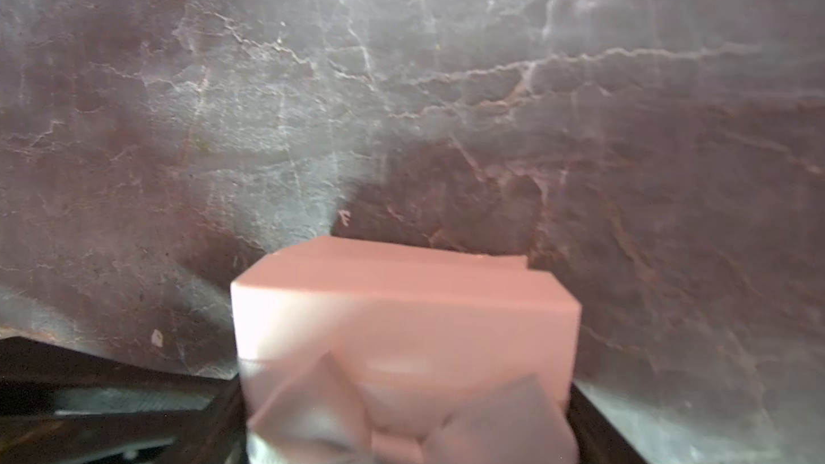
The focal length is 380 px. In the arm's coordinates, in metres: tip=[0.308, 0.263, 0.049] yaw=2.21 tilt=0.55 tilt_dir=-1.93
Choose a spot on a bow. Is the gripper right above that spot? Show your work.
Bow: at (495, 458)
Spot straight below the gripper: (395, 396)
Offset right in the picture ≈ 0.026 m
Offset up in the picture ≈ 0.003 m
Picture right, in the arm's axes = (cos(yaw), sin(yaw)) = (cos(2.21), sin(2.21)) = (-0.597, 0.803)
Picture up, in the arm's axes = (-sin(yaw), cos(yaw)) = (-0.803, -0.597)
Move = offset right × picture right + offset up × picture up = 0.026 × (-0.597, 0.803) + 0.003 × (-0.803, -0.597) = (-0.018, 0.019) m
Target = tip + move = (0.308, 0.263) + (-0.018, 0.019) = (0.290, 0.282) m
Distance to move = √((-0.018)² + 0.019²) = 0.026 m
Lined up (within 0.02 m)? 0.026 ≥ 0.02, so no
